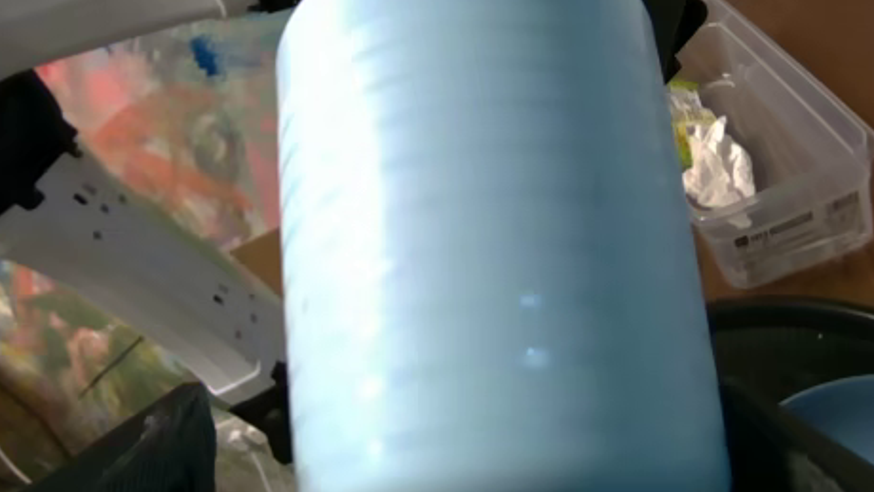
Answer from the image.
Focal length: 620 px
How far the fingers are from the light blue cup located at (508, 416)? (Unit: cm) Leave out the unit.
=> 2.9
